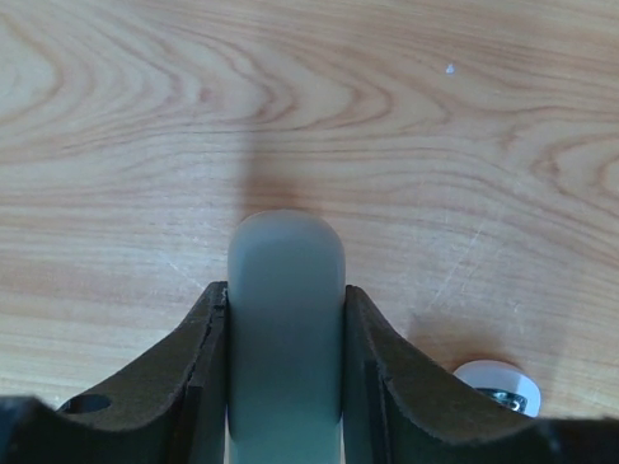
distance from camera to pixel <582, 360>: 186 mm
depth reading for pixel <217, 249>: 175 mm
pixel <591, 398> distance from lens: 189 mm
